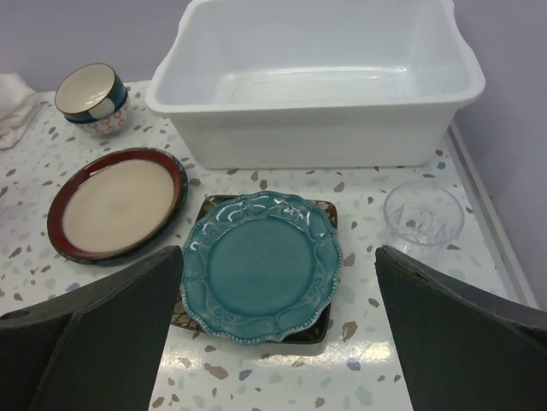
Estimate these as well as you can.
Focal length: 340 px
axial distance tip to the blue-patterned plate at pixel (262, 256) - 15 cm
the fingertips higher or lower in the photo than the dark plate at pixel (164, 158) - lower
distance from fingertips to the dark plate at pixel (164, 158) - 44 cm
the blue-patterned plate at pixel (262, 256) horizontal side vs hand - left
